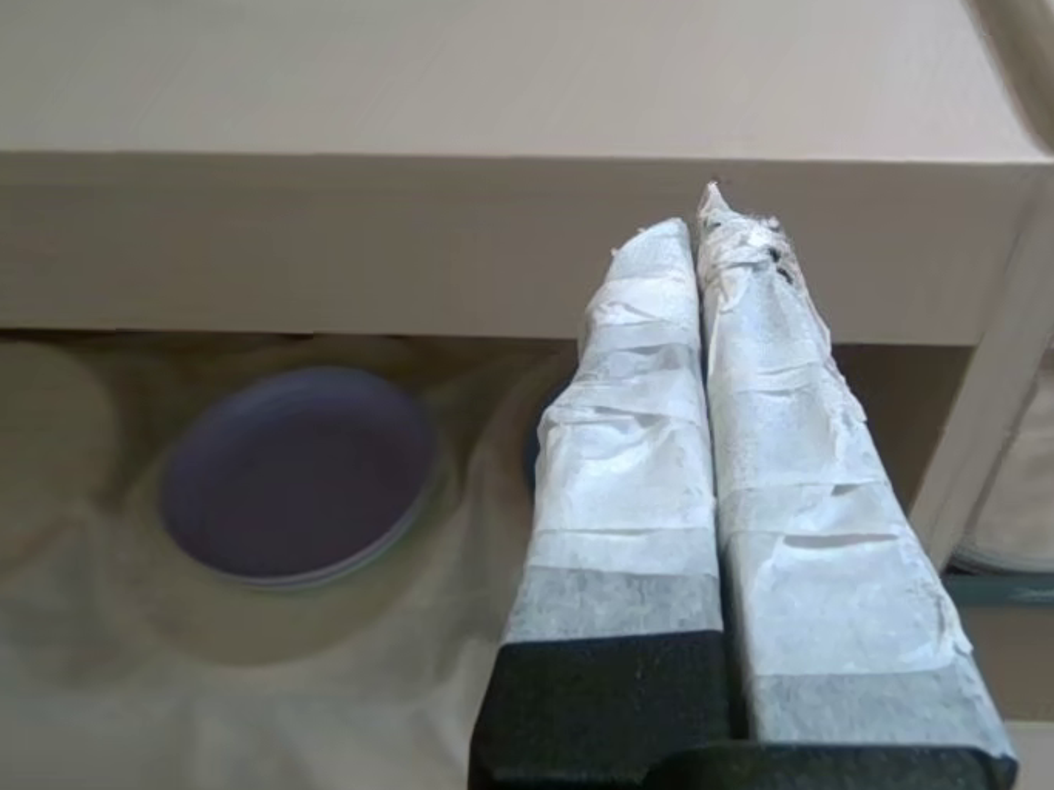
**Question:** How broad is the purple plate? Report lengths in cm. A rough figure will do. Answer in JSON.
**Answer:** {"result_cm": 19}

